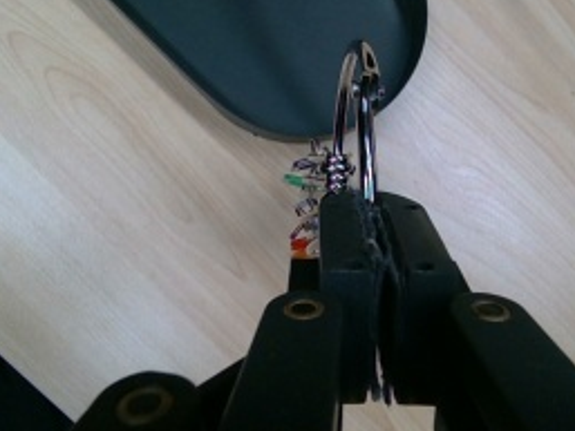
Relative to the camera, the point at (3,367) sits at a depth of 31.5 centimetres.
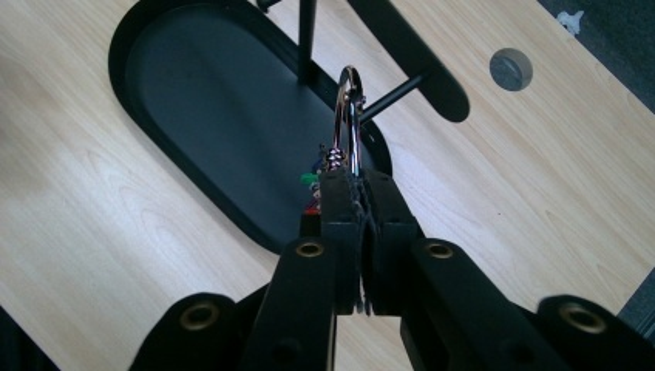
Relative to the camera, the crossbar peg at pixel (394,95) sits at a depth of 14.7 centimetres.
